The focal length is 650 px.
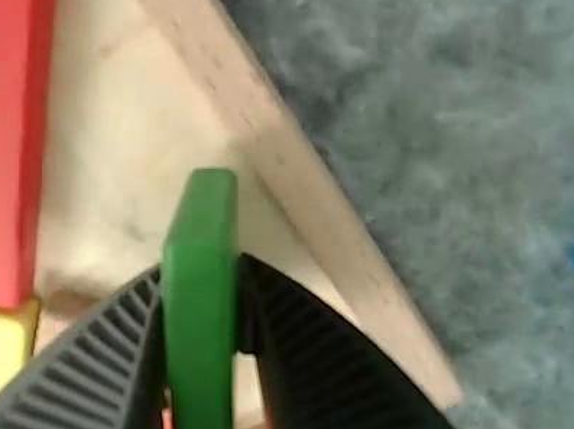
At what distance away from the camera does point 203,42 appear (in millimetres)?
103

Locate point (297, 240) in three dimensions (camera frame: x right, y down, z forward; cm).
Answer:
(0.2, 0.5, 12.1)

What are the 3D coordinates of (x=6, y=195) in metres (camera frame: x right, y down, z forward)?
(-0.049, -0.003, 0.112)

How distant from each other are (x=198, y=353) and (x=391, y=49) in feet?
0.193

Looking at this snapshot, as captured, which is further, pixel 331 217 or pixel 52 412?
pixel 331 217

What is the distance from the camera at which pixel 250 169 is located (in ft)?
0.378

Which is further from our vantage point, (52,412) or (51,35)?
(51,35)

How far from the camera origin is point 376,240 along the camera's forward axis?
4.92 inches

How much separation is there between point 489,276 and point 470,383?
26 mm

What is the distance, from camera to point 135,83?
0.110 m

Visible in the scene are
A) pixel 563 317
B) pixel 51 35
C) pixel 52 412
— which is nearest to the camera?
pixel 52 412

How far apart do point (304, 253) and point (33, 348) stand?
5.6 centimetres

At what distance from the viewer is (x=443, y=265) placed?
127 millimetres

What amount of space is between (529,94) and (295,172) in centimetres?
4.2

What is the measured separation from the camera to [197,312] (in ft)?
0.303

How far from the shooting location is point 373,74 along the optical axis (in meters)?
0.112

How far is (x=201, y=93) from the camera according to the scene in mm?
109
